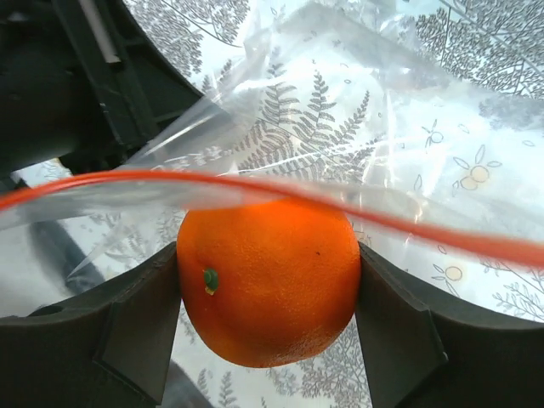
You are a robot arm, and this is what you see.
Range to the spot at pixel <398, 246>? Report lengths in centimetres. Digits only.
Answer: 20.1
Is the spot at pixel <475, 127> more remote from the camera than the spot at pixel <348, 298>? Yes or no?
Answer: yes
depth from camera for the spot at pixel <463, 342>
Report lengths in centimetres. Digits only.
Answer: 6.0
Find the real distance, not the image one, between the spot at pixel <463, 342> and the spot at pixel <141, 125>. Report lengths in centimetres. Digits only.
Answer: 14.7
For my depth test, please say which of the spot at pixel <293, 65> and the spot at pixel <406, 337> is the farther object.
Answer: spot at pixel <293, 65>
